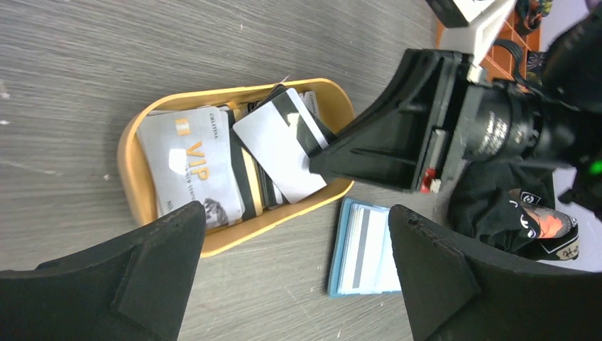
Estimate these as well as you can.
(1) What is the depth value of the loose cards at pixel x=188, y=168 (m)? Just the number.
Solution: 0.211
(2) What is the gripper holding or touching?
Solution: It is touching a flat white and black item.
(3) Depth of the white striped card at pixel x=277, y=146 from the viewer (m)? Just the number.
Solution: 0.234
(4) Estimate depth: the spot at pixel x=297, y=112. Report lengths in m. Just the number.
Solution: 0.225
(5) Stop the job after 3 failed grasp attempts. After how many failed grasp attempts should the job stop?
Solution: 3 failed attempts
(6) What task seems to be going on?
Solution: Moving a flat item into or out of a bin
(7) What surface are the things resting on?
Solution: A grey wood-grain surface
